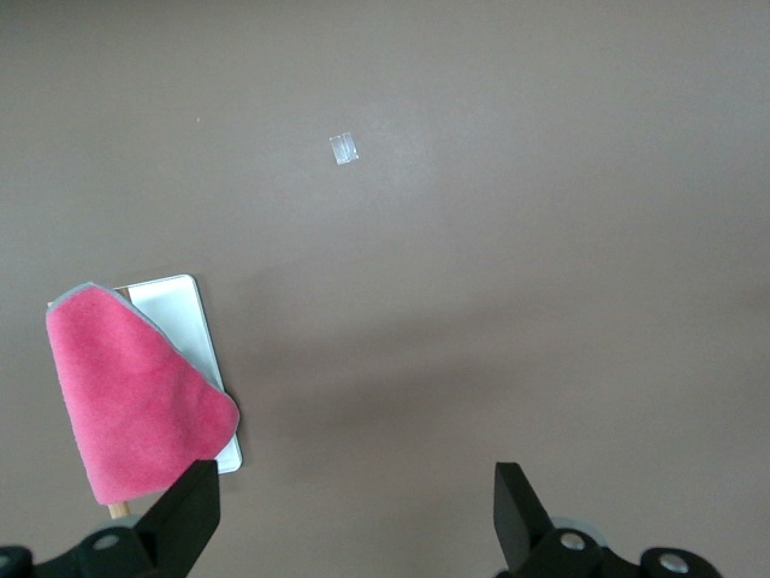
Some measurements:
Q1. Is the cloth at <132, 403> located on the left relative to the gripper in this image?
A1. yep

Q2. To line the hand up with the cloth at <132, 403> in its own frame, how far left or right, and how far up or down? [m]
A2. 0.225m left, 0.061m down

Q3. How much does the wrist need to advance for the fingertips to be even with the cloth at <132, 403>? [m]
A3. 0.256m

